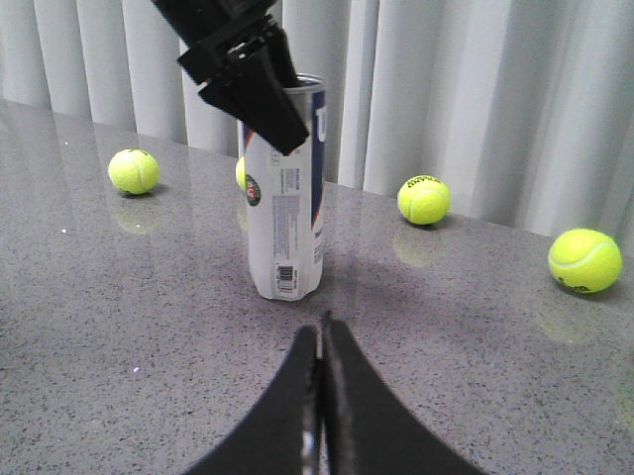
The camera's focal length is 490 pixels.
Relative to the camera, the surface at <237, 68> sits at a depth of 32.2 cm.
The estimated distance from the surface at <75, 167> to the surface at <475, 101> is 64.0 cm.
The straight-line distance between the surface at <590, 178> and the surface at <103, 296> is 58.3 cm.
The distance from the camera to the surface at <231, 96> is 34.0 cm.
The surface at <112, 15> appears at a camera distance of 97.4 cm.
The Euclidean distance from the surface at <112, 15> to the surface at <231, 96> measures 79.1 cm.
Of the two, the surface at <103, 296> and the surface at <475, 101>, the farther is the surface at <475, 101>.
